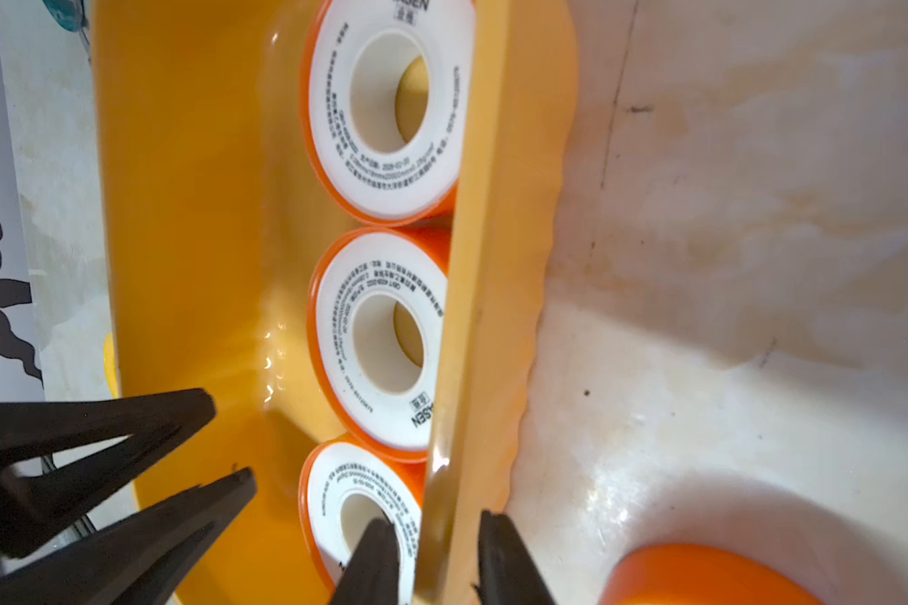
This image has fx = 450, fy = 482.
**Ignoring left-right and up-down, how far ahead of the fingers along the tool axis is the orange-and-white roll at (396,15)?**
Roughly 0.085 meters.

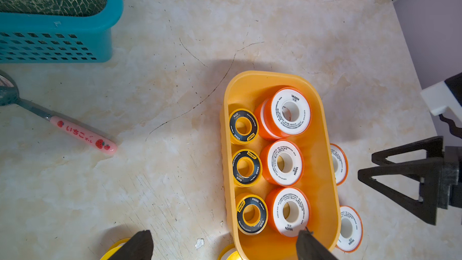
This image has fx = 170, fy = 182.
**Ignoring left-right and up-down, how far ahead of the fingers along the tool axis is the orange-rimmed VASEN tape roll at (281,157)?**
Roughly 0.186 meters.

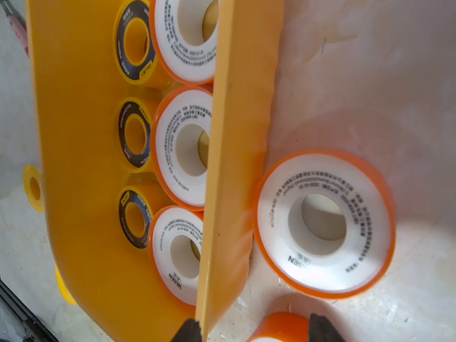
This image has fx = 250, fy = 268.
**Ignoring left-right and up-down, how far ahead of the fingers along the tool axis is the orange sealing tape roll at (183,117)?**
Roughly 0.103 meters.

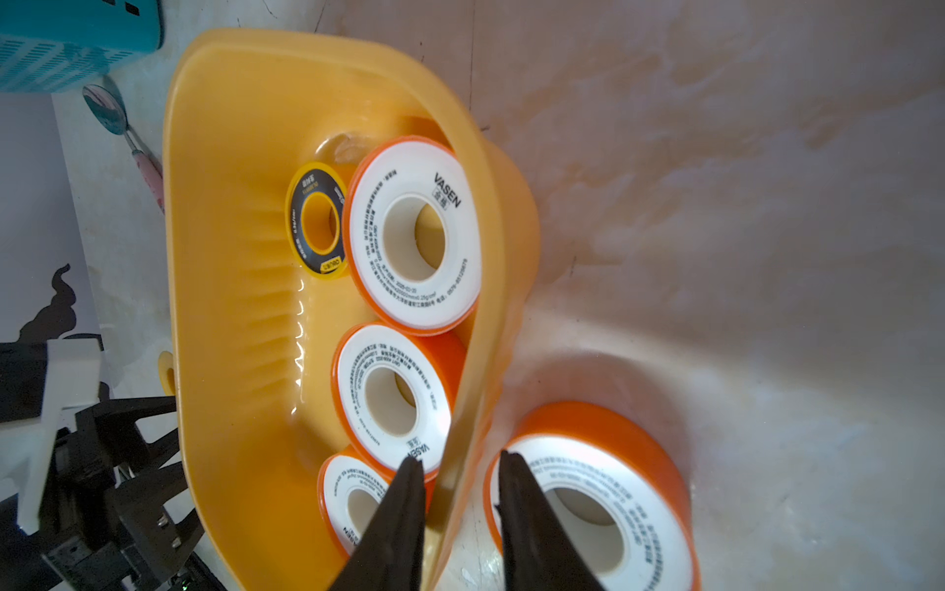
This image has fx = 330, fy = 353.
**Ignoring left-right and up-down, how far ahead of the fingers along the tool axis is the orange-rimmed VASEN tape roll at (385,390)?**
Roughly 0.065 meters.

